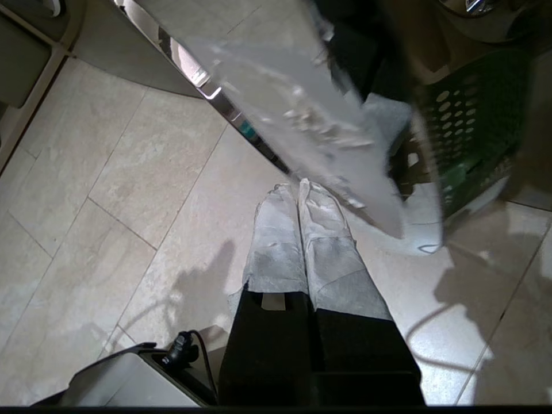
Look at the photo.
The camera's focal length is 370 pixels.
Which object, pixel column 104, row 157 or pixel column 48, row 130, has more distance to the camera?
pixel column 48, row 130
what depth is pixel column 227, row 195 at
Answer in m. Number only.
0.902
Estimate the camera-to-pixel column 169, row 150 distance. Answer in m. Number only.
1.033
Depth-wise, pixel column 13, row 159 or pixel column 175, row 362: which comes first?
pixel column 175, row 362
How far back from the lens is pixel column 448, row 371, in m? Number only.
0.608
